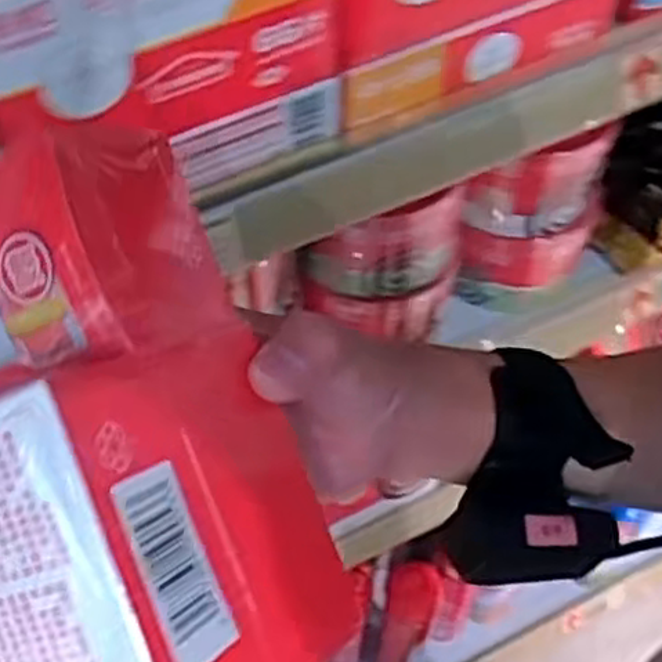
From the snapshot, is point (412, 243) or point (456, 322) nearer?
point (412, 243)

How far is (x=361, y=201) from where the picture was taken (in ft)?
1.87

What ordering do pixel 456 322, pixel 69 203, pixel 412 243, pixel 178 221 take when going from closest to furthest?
pixel 69 203, pixel 178 221, pixel 412 243, pixel 456 322

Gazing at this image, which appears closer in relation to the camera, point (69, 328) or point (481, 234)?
point (69, 328)

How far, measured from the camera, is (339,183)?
1.826 feet

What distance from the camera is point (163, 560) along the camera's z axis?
0.769ft

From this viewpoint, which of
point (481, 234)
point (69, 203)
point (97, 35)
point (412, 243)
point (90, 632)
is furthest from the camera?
point (481, 234)

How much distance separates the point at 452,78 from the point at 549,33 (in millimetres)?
65

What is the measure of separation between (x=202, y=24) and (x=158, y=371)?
0.25 metres

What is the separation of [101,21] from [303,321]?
0.20 metres

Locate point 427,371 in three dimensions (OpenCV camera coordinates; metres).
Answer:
(0.038, 0.016, 0.387)

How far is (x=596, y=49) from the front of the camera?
1.942 ft

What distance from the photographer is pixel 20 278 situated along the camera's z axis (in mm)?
253

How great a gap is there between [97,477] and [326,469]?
0.536 feet

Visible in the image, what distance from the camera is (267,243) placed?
1.797 ft

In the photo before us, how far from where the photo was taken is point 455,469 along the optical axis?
407mm

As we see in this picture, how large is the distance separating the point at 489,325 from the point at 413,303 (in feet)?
0.44

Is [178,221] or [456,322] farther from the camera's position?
[456,322]

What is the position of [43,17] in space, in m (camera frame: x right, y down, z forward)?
(-0.124, -0.136, 0.399)

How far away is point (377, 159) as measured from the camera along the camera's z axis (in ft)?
1.84

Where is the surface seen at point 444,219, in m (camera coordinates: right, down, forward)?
(0.087, -0.088, 0.752)

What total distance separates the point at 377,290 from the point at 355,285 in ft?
0.06

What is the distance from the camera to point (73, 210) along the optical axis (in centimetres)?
24.5
